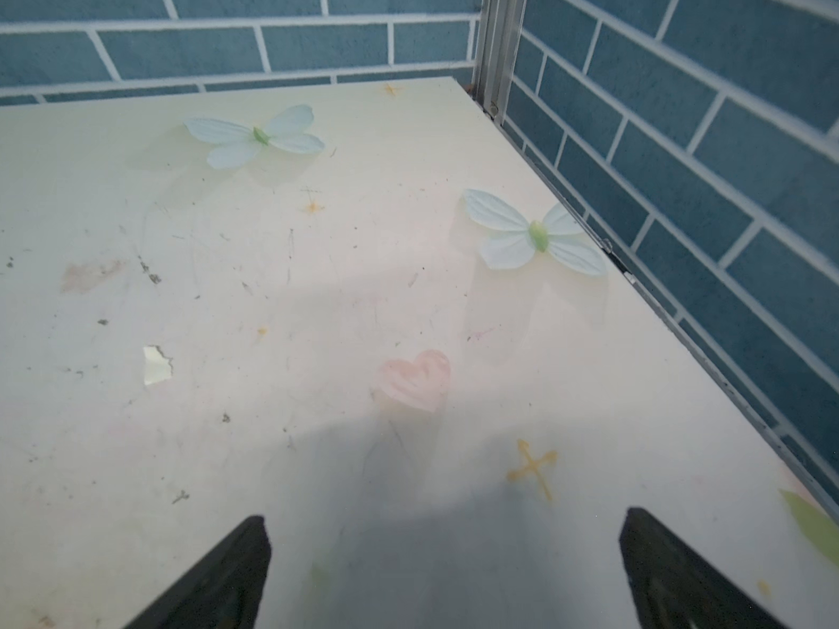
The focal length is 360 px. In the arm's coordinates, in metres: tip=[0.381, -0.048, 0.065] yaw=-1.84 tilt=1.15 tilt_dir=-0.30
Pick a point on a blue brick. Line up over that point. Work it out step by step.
Blue brick: pixel (783, 51)
Spot straight below the gripper: (425, 556)
Gap right in the picture ~ 0.186 m
Gap up in the picture ~ 0.208 m
Picture right, in the arm's axes = (cos(yaw), sin(yaw)) = (cos(-1.84), sin(-1.84)) = (-0.266, -0.964)
Picture up, in the arm's axes = (-sin(yaw), cos(yaw)) = (0.964, -0.266)
Move = gap right * picture right + gap up * picture up = 0.186 * (-0.266, -0.964) + 0.208 * (0.964, -0.266) = (0.151, -0.235) m
Target = tip + move = (0.381, -0.048) + (0.151, -0.235) = (0.532, -0.283) m
Distance to move = sqrt(0.151**2 + (-0.235)**2) = 0.279 m
Lined up before the move (within 0.02 m)? 0.279 >= 0.02, so no
